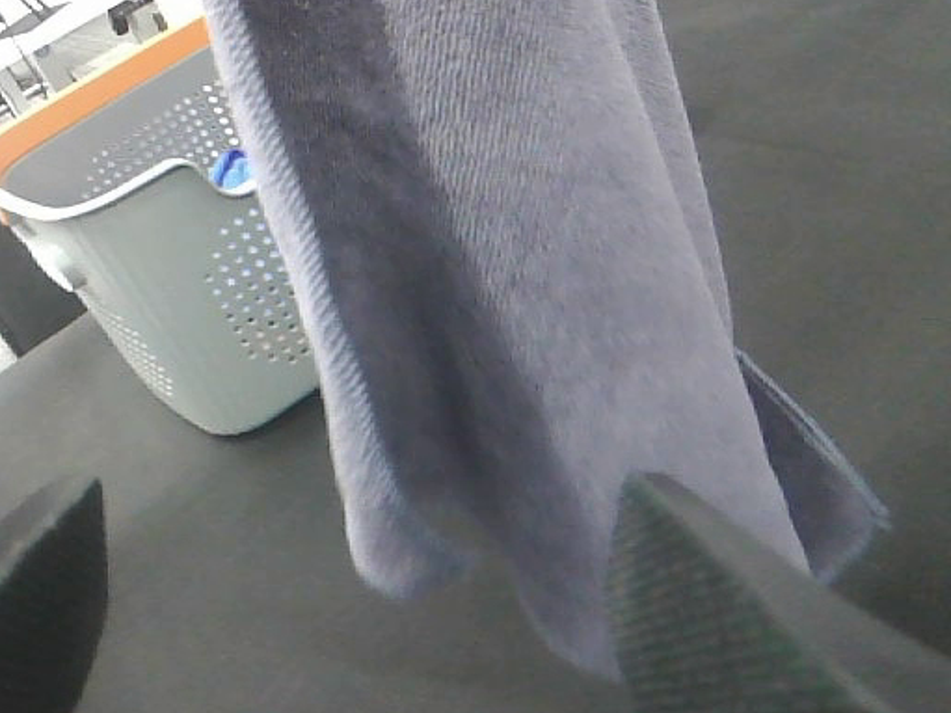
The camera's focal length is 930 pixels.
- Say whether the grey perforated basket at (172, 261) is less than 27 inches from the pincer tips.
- yes
